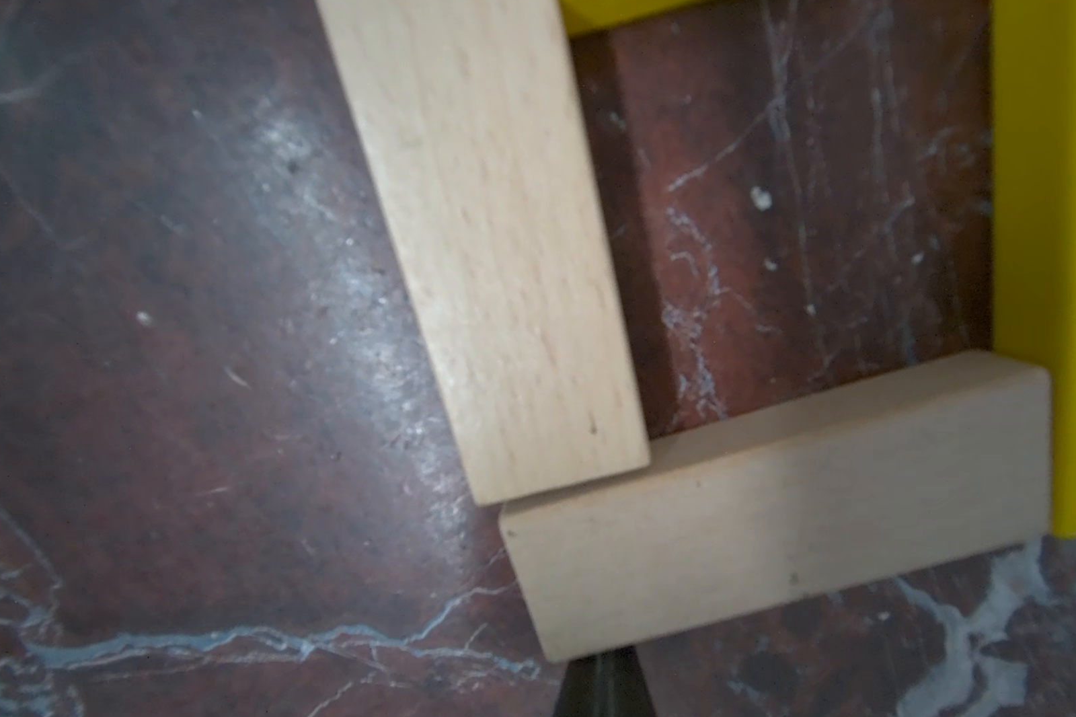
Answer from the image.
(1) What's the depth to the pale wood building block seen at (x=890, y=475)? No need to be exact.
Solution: Somewhere near 0.07 meters.
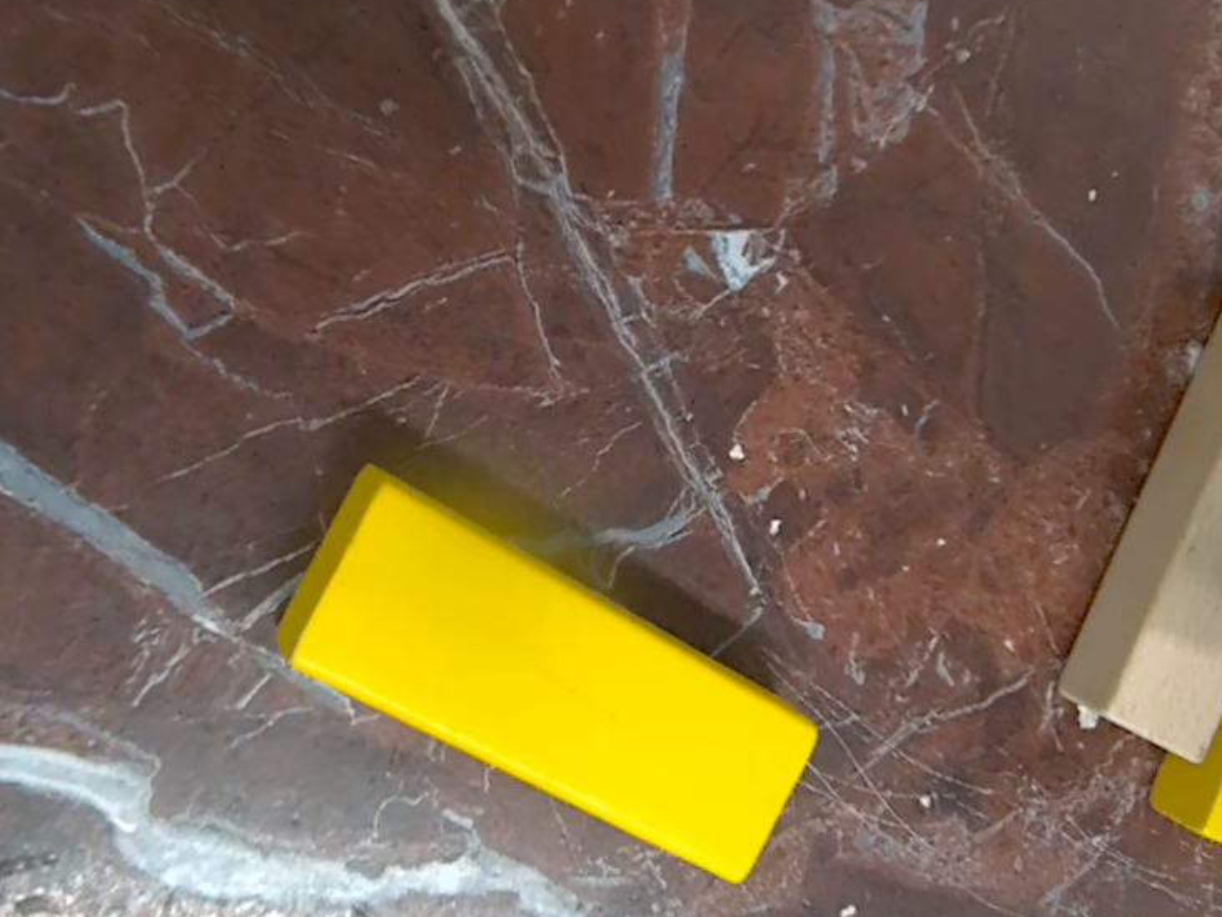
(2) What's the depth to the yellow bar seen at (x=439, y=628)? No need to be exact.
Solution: Somewhere near 0.17 meters.
